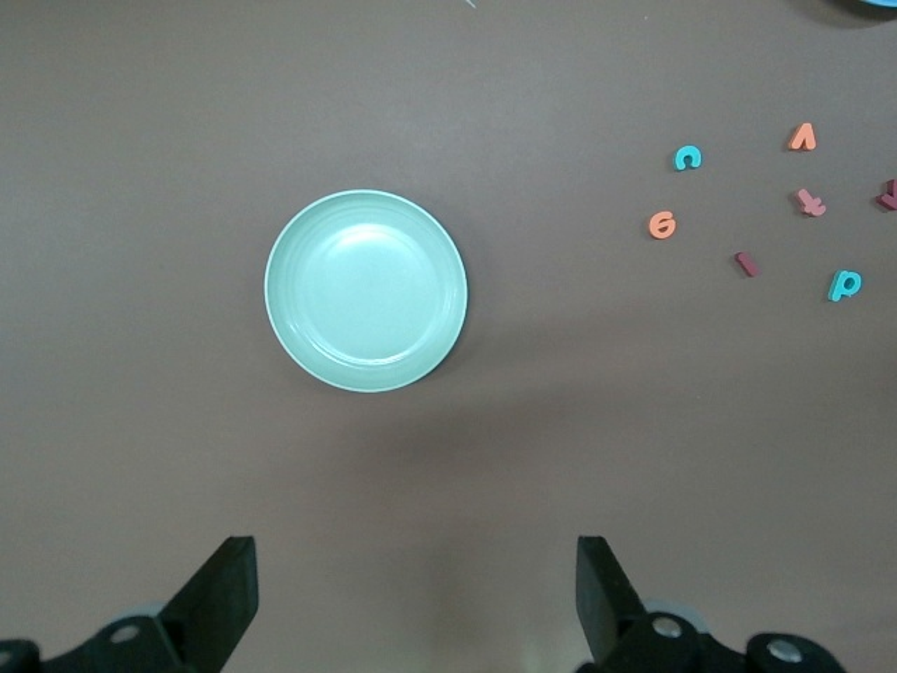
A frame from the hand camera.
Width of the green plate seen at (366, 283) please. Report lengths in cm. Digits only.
19.6

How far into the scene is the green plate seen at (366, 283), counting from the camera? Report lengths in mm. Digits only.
544

